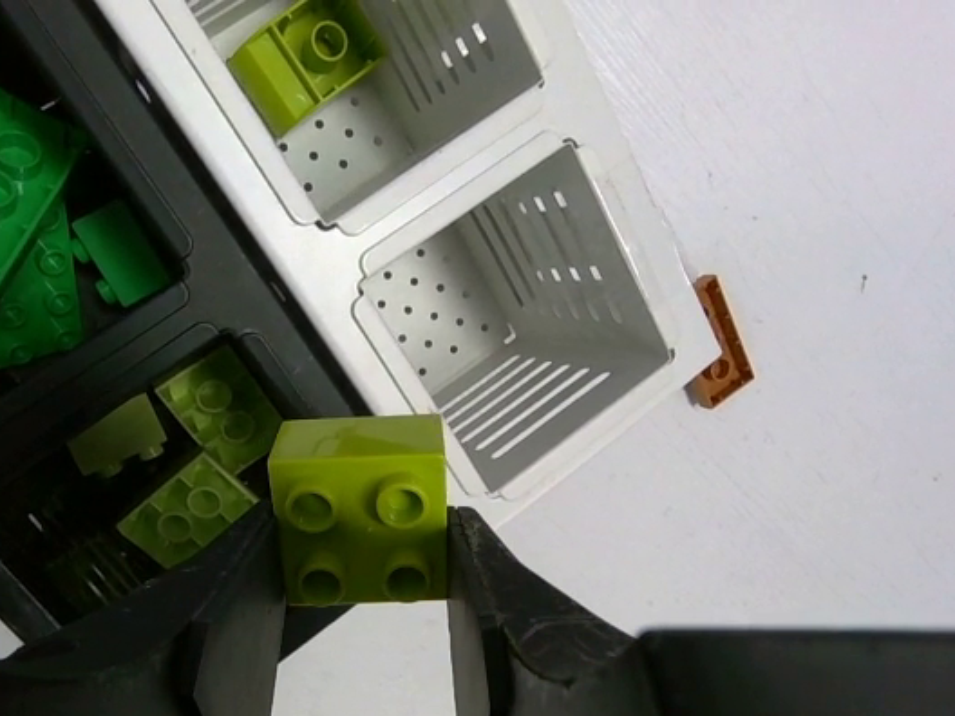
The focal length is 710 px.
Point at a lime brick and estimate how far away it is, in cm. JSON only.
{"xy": [357, 508], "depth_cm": 13.5}
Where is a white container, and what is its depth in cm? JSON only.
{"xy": [444, 197], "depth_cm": 19.1}
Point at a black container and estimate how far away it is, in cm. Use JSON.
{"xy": [217, 237], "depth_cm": 17.6}
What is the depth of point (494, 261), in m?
0.292
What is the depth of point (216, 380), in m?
0.262
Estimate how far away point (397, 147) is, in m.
0.288
